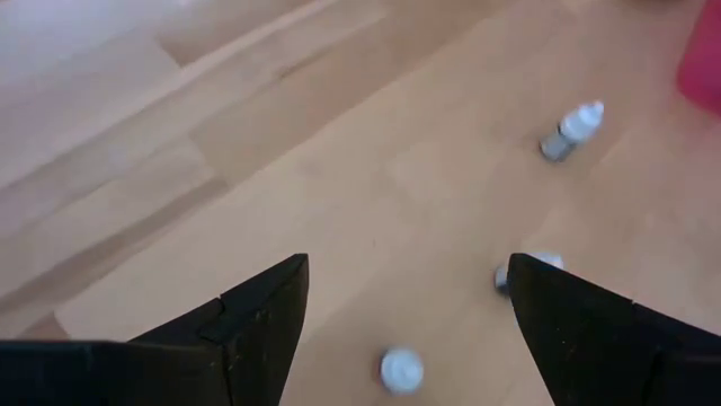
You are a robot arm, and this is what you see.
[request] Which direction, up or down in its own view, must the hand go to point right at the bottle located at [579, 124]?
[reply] Looks like up.
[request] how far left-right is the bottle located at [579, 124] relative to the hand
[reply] 12.4 centimeters to the right.
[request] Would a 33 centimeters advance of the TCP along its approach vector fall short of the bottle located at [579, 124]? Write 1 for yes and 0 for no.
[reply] 0
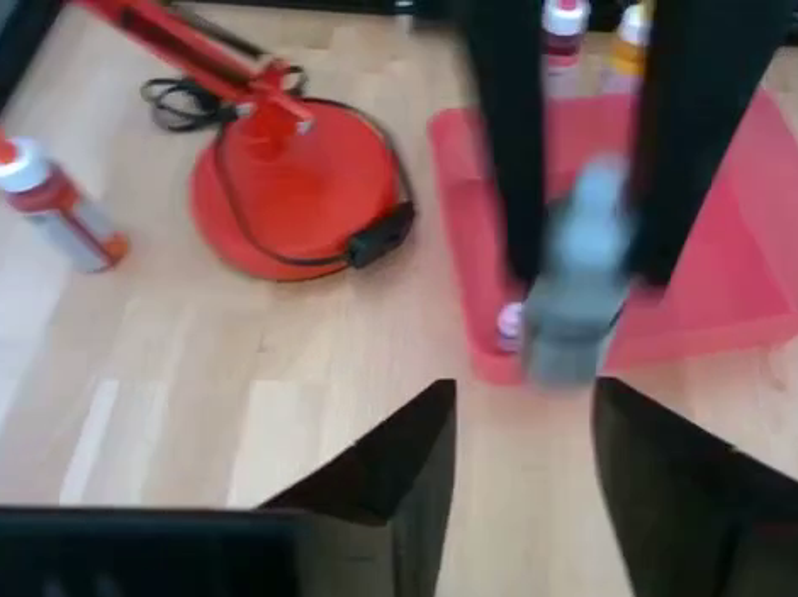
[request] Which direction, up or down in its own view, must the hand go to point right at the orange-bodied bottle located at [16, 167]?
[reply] Looks like up.
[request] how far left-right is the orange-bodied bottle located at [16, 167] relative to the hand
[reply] 25.8 centimeters to the left.
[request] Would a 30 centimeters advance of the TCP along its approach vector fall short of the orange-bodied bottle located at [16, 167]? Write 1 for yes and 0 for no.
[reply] 0
